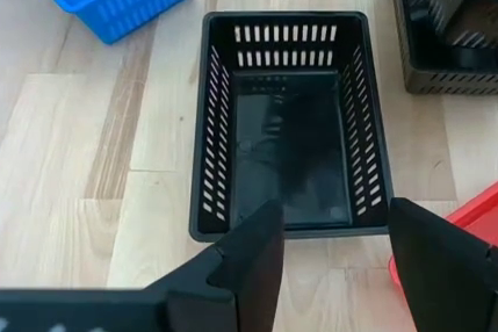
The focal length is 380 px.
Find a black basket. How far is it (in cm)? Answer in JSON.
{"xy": [291, 142], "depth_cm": 27.5}
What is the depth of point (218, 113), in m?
0.255
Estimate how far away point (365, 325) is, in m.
0.229
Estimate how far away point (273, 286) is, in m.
0.085
